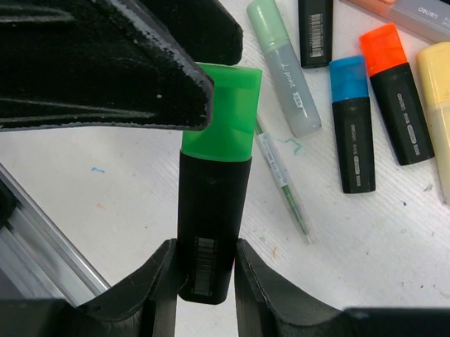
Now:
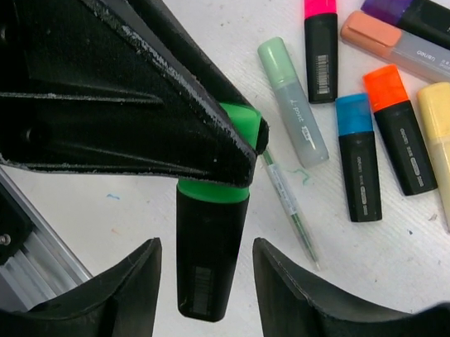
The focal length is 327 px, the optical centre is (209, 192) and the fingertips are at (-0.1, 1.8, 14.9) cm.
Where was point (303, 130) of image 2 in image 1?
[294, 96]
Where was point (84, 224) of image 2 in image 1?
[70, 200]
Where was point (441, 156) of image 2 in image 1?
[439, 123]
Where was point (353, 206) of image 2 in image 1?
[346, 176]
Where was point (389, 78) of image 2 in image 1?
[387, 38]
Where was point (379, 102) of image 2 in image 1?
[375, 65]
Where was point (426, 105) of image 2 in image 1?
[426, 68]
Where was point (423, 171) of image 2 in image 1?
[420, 139]
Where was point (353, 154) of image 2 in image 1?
[347, 121]
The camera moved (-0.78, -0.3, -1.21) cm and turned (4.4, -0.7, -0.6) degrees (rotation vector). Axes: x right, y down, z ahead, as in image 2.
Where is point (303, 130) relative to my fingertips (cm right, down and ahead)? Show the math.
Same point in image 1: (294, 96)
Lens distortion: small
Without the rotation = (294, 96) rotated by (-4.4, 0.7, 0.6) degrees = (297, 123)
Shift in y = 123 - 130 = -7 px, too small to triangulate
Estimated depth ≈ 27.6 cm
Right of the camera = (x - centre x) × depth / focal length = (303 - 209) × 27.6 / 327 = 7.9 cm
Down from the camera = (y - centre y) × depth / focal length = (130 - 192) × 27.6 / 327 = -5.2 cm
From the fingertips = (right, down, depth) - fingertips = (7.9, -5.2, 27.6) - (-0.1, 1.8, 14.9) = (8.0, -7.0, 12.7) cm
Would closing now pinch that exact spot? no
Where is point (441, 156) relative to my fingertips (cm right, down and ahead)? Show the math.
Same point in image 1: (439, 123)
Lens distortion: small
Without the rotation = (439, 123) rotated by (-4.4, 0.7, 0.6) degrees = (443, 151)
Shift in y = 151 - 156 = -5 px, too small to triangulate
Estimated depth ≈ 24.4 cm
Right of the camera ≈ 17.6 cm
Down from the camera ≈ -2.8 cm
From the fingertips = (right, down, depth) - fingertips = (17.6, -2.8, 24.4) - (-0.1, 1.8, 14.9) = (17.7, -4.6, 9.5) cm
Would closing now pinch that exact spot? no
